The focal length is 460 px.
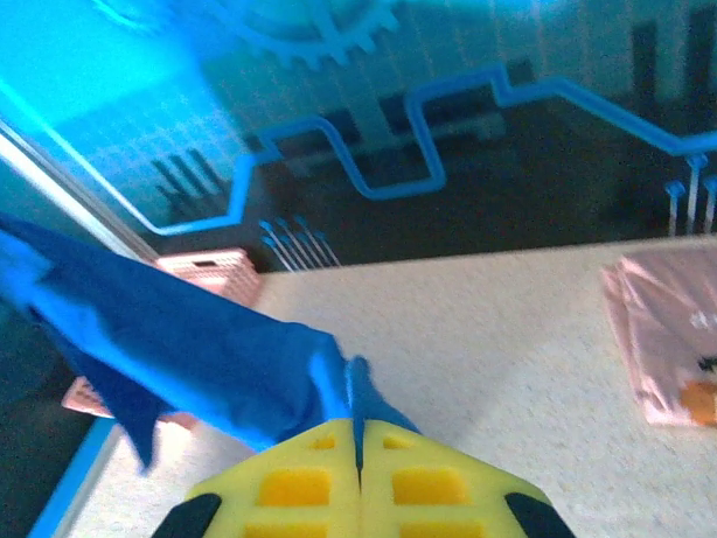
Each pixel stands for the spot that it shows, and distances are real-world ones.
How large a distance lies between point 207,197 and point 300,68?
0.32m

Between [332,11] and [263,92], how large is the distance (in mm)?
147

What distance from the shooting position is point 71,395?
2.608ft

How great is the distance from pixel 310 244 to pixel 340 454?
732 millimetres

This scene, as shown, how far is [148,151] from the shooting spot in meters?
0.72

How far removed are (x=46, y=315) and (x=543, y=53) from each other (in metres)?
0.48

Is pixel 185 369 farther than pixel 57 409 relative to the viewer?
No

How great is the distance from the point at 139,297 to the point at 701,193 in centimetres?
60.4

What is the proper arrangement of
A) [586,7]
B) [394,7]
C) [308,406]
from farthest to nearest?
[394,7] → [586,7] → [308,406]

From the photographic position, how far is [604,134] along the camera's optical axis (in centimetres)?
50.6

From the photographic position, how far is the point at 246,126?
631 millimetres

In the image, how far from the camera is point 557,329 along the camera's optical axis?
0.58 metres

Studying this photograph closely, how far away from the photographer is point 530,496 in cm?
6.2

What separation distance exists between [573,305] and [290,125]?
1.445ft

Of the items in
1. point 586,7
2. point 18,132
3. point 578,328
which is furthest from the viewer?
point 18,132

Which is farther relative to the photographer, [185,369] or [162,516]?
[162,516]

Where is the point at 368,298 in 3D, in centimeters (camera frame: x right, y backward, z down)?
(1.6, -75.0, 4.8)

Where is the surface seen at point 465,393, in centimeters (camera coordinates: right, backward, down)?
(13.5, -57.6, 15.8)

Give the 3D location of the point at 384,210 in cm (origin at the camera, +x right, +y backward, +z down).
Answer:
(3.9, -68.7, -8.7)

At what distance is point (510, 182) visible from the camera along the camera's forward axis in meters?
0.59

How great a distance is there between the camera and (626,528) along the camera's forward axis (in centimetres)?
42.5

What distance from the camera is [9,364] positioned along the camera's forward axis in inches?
29.46

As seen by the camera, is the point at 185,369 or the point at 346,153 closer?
the point at 185,369
